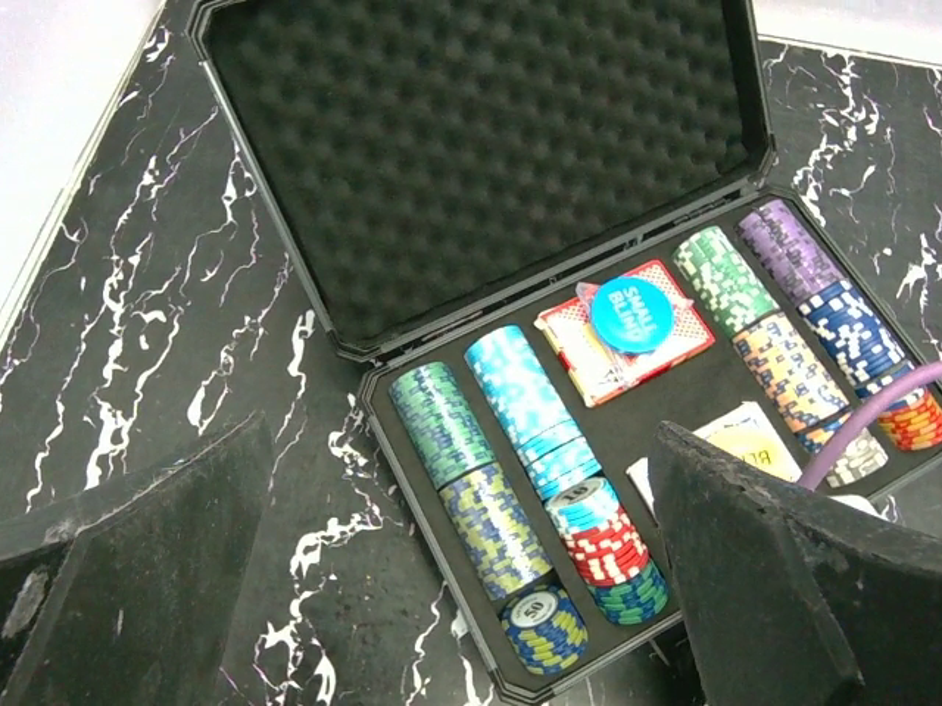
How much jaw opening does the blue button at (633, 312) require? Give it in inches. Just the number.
1.9
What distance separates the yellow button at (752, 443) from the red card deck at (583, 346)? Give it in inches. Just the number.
4.3
